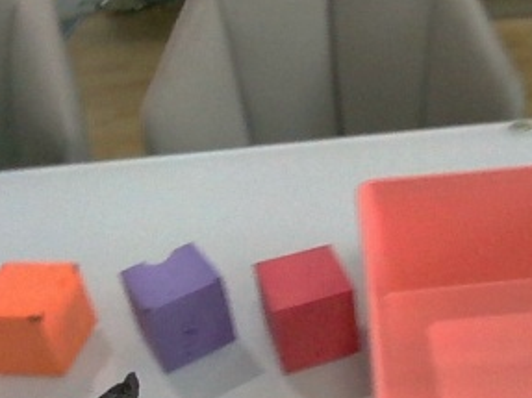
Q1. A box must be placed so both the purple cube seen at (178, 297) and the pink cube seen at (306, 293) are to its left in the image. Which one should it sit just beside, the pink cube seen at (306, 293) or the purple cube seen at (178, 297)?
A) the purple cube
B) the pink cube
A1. B) the pink cube

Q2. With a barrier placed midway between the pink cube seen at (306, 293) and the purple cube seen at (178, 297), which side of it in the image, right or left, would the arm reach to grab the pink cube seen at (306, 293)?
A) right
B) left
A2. A) right

